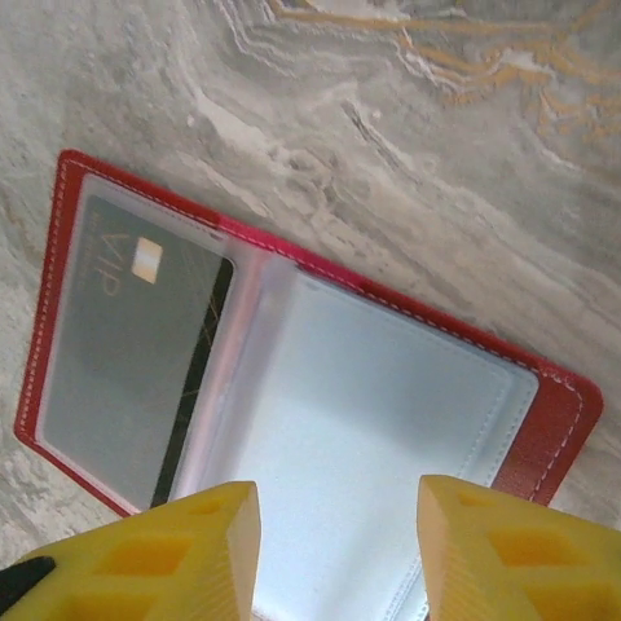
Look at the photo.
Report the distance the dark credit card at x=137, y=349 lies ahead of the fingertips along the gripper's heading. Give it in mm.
About 68 millimetres along the axis.
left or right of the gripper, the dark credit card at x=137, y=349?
The dark credit card at x=137, y=349? left.
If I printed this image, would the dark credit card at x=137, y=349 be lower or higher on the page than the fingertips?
In the image, the dark credit card at x=137, y=349 appears higher than the fingertips.
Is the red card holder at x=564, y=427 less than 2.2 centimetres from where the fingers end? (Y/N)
N
